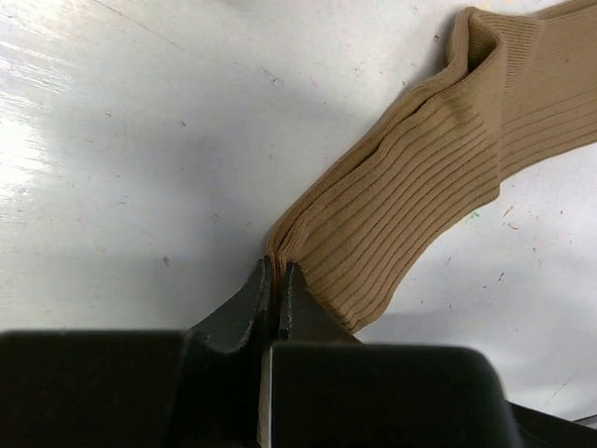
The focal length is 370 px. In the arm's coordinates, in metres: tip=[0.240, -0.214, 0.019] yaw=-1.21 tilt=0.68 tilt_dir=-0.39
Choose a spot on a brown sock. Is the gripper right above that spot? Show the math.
Brown sock: pixel (510, 103)
Going straight down, the gripper lands at: (271, 258)
Error right in the picture ≈ 0.130 m
Error up in the picture ≈ 0.062 m
Picture right, in the arm's axes = (cos(yaw), sin(yaw)) = (cos(-1.21), sin(-1.21)) = (0.353, -0.936)
Picture up, in the arm's axes = (-sin(yaw), cos(yaw)) = (0.936, 0.353)
Move = error right · picture right + error up · picture up = 0.130 · (0.353, -0.936) + 0.062 · (0.936, 0.353) = (0.104, -0.100) m
Target = tip + move = (0.240, -0.214) + (0.104, -0.100) = (0.344, -0.314) m
Length of the move = √(0.104² + (-0.100)²) = 0.144 m
Lined up (within 0.02 m)? 0.144 ≥ 0.02, so no
